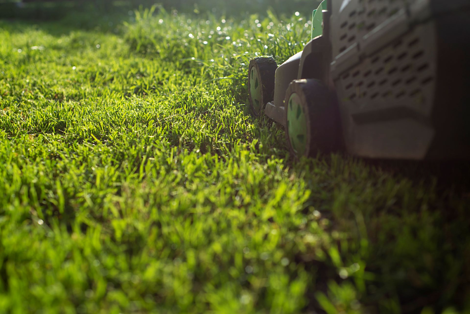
Query: Compute the norm of the vector from the black rubber tire seen at (316, 117) to the mower vent grille seen at (394, 74). Answer in meters.
Result: 0.205 m
Query: Okay, and how long is the green plastic part of mower seen at (297, 125) in meters?
Result: 0.145 m
Query: Which is closest to the camera between the mower vent grille seen at (394, 74) and the black rubber tire seen at (316, 117)?
Result: The mower vent grille
